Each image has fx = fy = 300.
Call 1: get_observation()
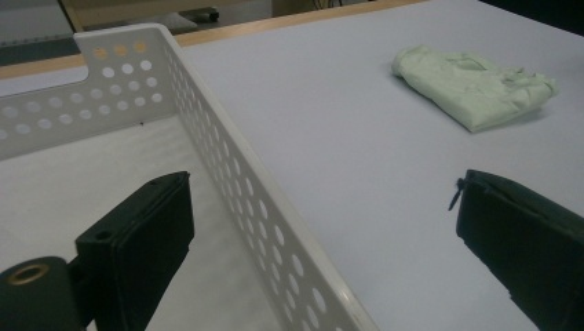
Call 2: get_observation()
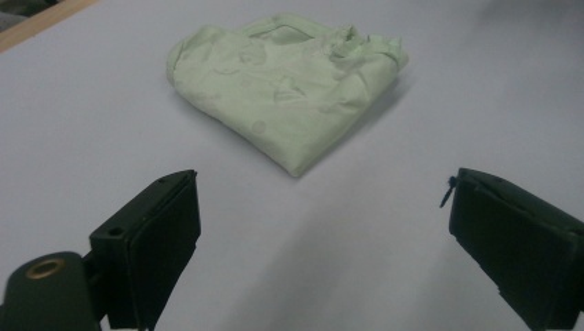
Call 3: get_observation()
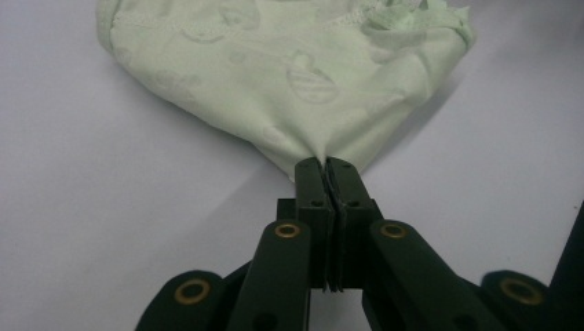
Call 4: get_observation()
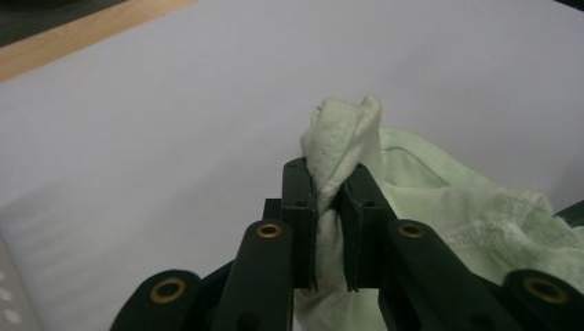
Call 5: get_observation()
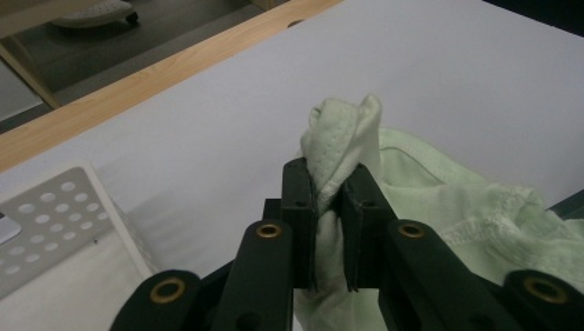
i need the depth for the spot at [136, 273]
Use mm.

255

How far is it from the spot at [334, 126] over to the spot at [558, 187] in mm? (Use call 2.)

124

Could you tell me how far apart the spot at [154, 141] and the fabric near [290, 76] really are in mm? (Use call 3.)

65

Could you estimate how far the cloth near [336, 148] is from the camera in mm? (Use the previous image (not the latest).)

99

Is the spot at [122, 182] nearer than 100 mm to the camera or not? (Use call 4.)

nope

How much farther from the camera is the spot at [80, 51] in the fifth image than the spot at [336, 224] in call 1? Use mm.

1259

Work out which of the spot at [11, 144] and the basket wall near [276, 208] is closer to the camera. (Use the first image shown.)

basket wall near [276, 208]

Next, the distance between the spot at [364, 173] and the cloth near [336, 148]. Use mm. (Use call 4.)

12

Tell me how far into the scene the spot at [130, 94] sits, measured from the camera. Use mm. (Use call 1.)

261

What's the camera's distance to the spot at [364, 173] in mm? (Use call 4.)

96

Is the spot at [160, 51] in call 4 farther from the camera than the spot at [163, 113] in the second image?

yep

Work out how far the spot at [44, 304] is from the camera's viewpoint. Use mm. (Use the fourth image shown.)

184

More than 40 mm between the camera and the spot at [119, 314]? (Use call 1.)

yep

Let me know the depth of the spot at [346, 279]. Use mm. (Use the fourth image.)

83

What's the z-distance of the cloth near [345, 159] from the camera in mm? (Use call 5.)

100

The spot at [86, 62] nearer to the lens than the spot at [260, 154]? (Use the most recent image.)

nope

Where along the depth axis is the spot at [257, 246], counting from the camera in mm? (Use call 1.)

163

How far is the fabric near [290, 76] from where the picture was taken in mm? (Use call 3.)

100

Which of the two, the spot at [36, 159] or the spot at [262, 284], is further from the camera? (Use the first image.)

spot at [36, 159]

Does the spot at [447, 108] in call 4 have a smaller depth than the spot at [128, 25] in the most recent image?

yep

